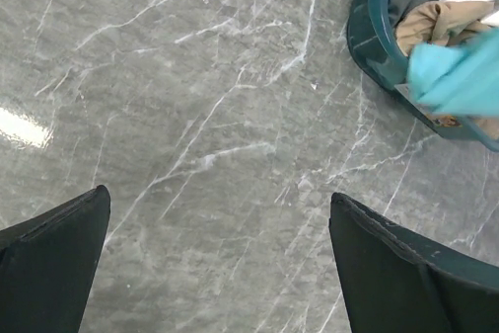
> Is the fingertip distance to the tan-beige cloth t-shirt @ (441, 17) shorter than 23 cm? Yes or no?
No
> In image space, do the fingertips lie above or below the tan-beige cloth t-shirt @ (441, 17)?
Below
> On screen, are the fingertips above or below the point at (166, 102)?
Below
